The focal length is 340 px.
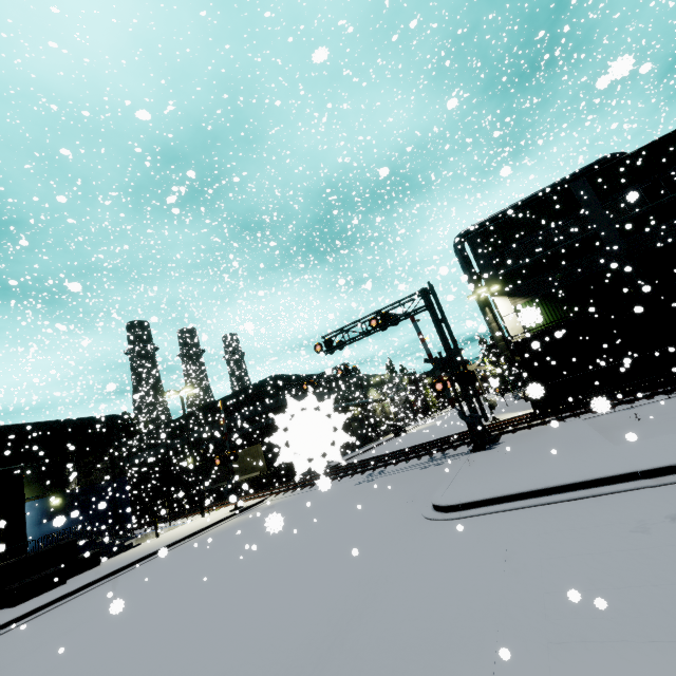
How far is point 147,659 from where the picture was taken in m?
6.79

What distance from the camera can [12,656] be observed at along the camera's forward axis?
373 inches

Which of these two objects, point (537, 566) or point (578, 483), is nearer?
point (537, 566)

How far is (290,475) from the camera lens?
116 feet

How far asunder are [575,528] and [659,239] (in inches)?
1020

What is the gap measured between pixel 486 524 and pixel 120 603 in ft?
24.9

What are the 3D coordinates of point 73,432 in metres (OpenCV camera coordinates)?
(-22.87, 8.17, 29.22)

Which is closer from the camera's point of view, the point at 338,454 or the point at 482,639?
the point at 338,454

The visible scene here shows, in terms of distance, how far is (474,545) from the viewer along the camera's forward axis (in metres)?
7.17

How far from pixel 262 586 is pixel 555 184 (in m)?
32.2

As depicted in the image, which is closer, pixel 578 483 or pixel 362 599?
pixel 362 599

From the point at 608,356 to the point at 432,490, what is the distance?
14556mm

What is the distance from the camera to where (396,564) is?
7.45 metres

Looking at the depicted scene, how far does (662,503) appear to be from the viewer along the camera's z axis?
643 cm

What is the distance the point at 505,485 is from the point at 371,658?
21.6 feet

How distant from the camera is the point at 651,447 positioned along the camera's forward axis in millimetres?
8938

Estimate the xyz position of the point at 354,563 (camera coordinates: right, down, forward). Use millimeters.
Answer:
(400, 5515, 8266)

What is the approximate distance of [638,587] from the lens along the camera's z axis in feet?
14.6

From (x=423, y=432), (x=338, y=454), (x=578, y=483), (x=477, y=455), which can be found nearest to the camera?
(x=338, y=454)

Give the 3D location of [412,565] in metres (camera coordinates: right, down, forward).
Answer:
(1.58, 4.83, 7.17)

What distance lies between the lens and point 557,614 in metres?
4.44

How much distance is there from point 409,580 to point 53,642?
34.7ft

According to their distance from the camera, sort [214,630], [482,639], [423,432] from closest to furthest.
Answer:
1. [482,639]
2. [214,630]
3. [423,432]
